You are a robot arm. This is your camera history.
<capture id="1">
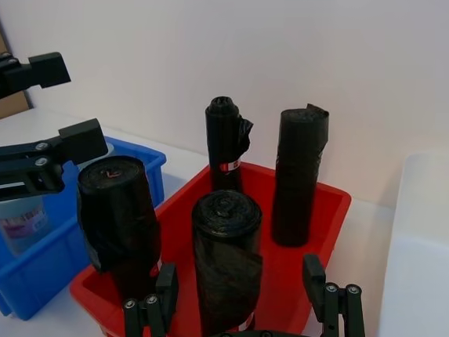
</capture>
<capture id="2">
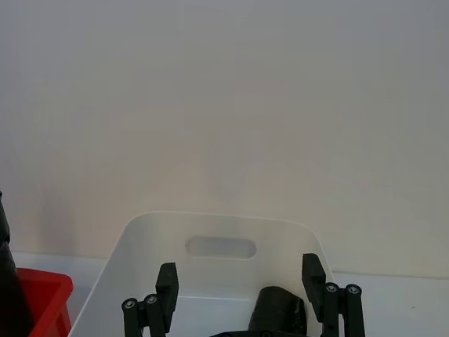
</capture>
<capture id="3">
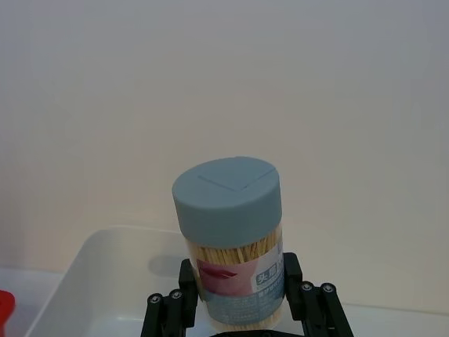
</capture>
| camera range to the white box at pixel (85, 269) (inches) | 11 |
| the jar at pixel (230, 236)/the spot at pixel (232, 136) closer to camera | jar at pixel (230, 236) |
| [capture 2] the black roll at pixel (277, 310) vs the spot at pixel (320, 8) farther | black roll at pixel (277, 310) |
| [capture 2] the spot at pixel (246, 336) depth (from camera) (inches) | 4 |
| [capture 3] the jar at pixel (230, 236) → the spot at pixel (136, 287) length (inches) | 10 |
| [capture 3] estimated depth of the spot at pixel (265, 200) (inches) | 5 |
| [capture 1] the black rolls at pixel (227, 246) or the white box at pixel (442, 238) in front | black rolls |
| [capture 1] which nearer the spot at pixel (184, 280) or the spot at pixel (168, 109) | spot at pixel (184, 280) |
